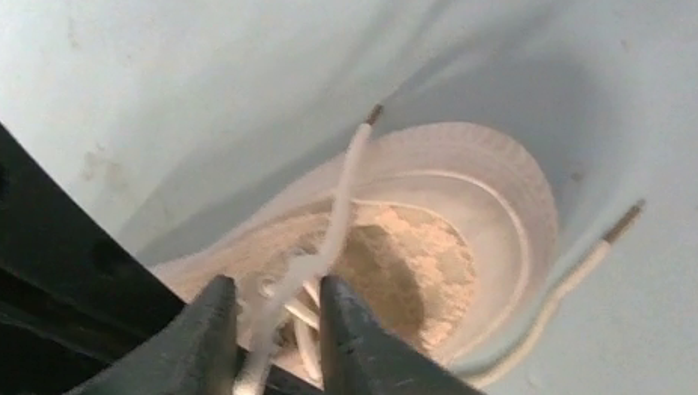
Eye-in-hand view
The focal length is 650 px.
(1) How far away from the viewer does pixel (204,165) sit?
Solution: 30.4 centimetres
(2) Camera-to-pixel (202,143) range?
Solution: 30.1 centimetres
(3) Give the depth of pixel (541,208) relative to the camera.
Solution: 25.1 centimetres
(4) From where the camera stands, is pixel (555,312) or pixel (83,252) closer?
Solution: pixel (83,252)
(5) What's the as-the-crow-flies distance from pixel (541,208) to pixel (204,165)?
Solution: 15.1 centimetres
